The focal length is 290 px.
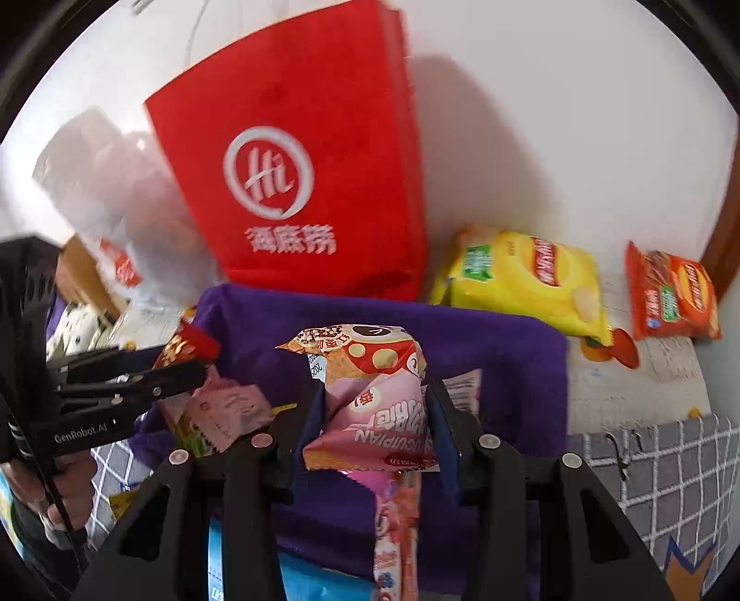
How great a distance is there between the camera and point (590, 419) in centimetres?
17.7

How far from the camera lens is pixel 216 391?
7.92 inches

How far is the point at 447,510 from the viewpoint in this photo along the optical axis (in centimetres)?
15.6

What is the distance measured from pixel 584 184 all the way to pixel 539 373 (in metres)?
0.23

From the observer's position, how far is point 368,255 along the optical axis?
0.23 metres

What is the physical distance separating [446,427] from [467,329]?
157mm

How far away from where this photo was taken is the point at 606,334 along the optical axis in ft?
0.70

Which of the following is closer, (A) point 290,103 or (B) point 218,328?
(A) point 290,103

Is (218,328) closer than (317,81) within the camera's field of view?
No

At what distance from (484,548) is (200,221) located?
1.092 ft

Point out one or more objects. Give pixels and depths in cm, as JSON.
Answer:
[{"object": "pink snack bag", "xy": [370, 393], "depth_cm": 10.6}]

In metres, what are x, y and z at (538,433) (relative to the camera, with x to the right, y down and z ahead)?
(0.113, 0.083, 0.163)

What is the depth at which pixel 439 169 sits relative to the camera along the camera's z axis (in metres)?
0.27

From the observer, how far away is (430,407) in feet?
0.34

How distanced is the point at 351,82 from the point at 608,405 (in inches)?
12.54

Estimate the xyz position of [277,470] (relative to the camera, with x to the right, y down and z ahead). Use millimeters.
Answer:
(-27, 43, 68)

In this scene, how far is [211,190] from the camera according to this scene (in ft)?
0.72

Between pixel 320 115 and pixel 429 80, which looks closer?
pixel 320 115
